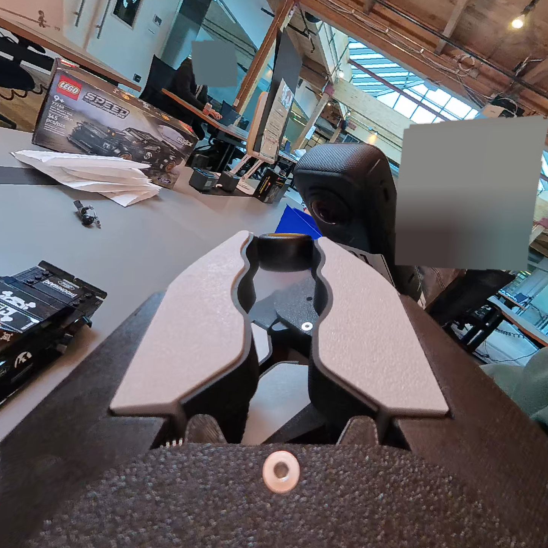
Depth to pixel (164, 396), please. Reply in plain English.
The depth is 0.07 meters.
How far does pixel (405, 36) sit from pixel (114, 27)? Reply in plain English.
Straight line: 4.42 meters.
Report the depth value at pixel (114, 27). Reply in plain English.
Estimated at 4.66 meters.
